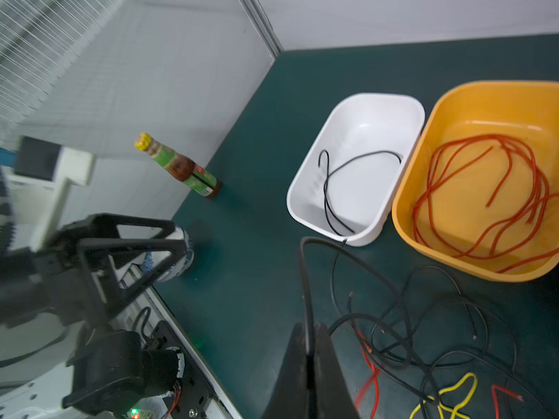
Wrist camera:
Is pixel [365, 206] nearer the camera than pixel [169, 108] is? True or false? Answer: true
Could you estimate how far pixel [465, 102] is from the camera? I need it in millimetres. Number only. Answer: 314
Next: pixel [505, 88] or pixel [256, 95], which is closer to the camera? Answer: pixel [505, 88]
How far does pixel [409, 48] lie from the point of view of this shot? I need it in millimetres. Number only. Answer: 474
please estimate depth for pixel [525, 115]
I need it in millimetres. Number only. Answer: 280
